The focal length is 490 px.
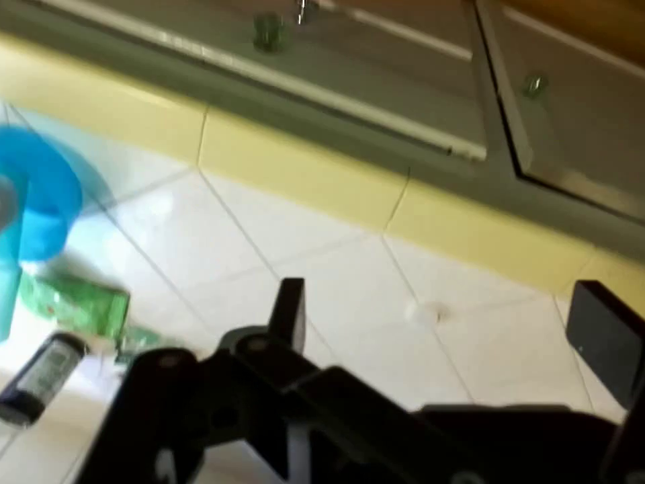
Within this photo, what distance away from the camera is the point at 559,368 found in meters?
0.439

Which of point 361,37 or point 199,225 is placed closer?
point 199,225

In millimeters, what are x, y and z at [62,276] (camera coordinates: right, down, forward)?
(-257, 34, 500)

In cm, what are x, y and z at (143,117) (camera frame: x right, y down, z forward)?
(-12.9, -9.0, 36.3)

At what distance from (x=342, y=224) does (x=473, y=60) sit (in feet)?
1.284

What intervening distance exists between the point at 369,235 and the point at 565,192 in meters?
0.191

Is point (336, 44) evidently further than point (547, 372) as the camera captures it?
Yes

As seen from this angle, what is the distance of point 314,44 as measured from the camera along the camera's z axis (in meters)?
0.490

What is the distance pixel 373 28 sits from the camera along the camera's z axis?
601mm

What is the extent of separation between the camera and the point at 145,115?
362 mm

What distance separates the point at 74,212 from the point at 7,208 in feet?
0.173

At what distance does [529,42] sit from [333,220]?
633mm

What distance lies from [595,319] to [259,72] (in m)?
0.341

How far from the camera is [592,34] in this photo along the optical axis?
3.299 feet

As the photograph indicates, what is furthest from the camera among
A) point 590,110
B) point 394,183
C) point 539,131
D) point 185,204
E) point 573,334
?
point 590,110

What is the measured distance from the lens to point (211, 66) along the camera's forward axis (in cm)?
40.9

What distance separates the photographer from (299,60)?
1.460ft

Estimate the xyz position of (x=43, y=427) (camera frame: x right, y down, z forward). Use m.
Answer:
(-0.389, 0.259, 0.704)

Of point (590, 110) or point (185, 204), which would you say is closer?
point (185, 204)

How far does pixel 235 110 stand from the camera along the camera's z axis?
1.189ft

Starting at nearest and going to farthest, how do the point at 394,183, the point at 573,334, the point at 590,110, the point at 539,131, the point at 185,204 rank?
the point at 573,334
the point at 394,183
the point at 185,204
the point at 539,131
the point at 590,110

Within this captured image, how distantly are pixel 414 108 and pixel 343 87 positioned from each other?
66mm

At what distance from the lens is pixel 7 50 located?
0.351 m
